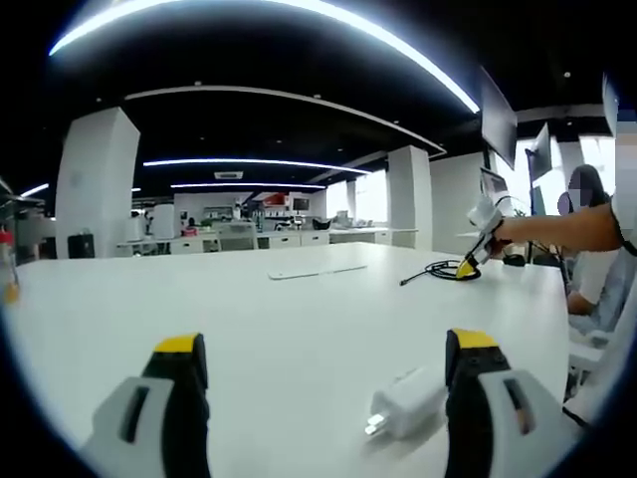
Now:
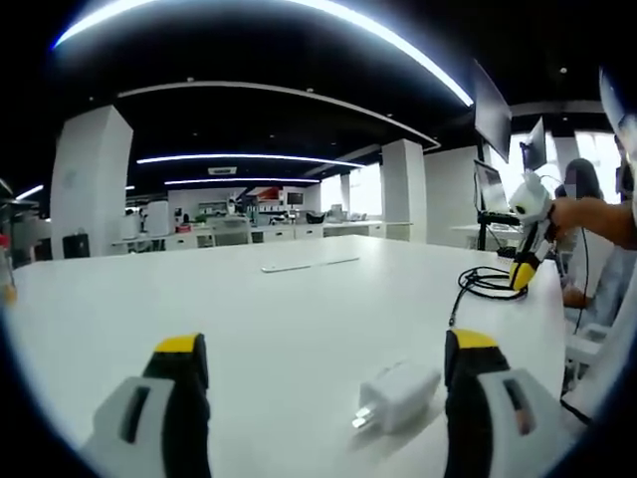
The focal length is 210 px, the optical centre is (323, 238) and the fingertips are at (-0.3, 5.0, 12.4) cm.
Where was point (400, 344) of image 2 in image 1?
[409, 352]
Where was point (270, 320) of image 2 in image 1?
[277, 327]
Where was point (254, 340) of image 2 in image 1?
[261, 347]
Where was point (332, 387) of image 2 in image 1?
[344, 395]
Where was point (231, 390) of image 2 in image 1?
[238, 396]
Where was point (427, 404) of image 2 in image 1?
[437, 411]
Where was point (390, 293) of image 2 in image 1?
[398, 301]
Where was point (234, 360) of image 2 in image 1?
[240, 367]
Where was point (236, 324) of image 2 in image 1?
[243, 330]
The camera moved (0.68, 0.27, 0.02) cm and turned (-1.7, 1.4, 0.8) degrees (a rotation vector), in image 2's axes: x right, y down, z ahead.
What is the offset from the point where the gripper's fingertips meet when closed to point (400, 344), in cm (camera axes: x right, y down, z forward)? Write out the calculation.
Same point in image 1: (409, 352)
Lens distortion: too large to triangulate
Depth: about 20.0 cm
Right of the camera: about 8.6 cm
Down from the camera: about 11.7 cm
From the fingertips = (right, down, depth) - fingertips = (8.6, 11.7, 20.0) - (-0.3, 5.0, 12.4) = (8.9, 6.7, 7.6) cm
Between the fingers? no
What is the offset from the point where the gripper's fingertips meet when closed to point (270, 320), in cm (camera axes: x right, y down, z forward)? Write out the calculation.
Same point in image 1: (277, 327)
Lens distortion: small
Without the rotation = (277, 327) rotated by (1.7, -1.4, -0.8) degrees = (273, 321)
Parallax in x = 273 - 270 = 3 px, too small to triangulate
Depth: about 27.0 cm
Right of the camera: about -7.4 cm
Down from the camera: about 11.4 cm
From the fingertips = (right, down, depth) - fingertips = (-7.4, 11.4, 27.0) - (-0.3, 5.0, 12.4) = (-7.1, 6.4, 14.6) cm
Between the fingers? no
